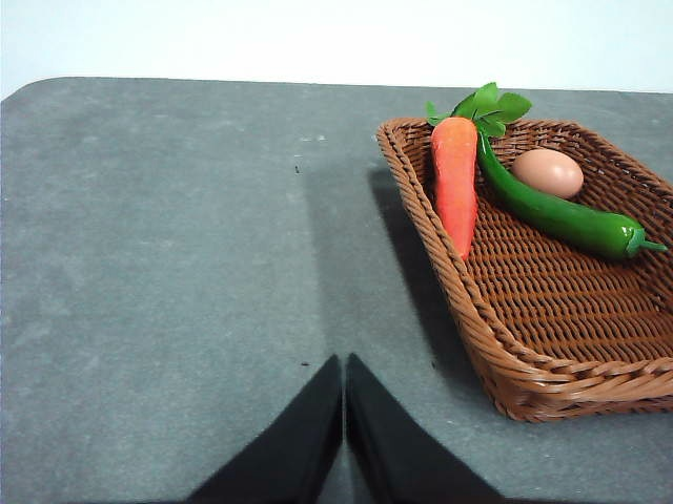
[request] which one is more distant the spot at pixel (324, 137) or the spot at pixel (439, 146)
[reply] I think the spot at pixel (324, 137).
[request] How far is it from the spot at pixel (303, 103) over to the spot at pixel (439, 146)?
[reply] roughly 0.300 m
[request] What's the depth of the spot at pixel (51, 299) in this frame?
[reply] Roughly 0.299 m.
[request] I want to know how far the spot at pixel (482, 289) is from the camera.
[reply] Approximately 0.315 m.
[request] The spot at pixel (57, 326) and the spot at pixel (422, 131): which is further from the camera?
[reply] The spot at pixel (422, 131) is farther.
[request] For this image, is the spot at pixel (303, 103) less than 0.4 m away from the camera?
[reply] No
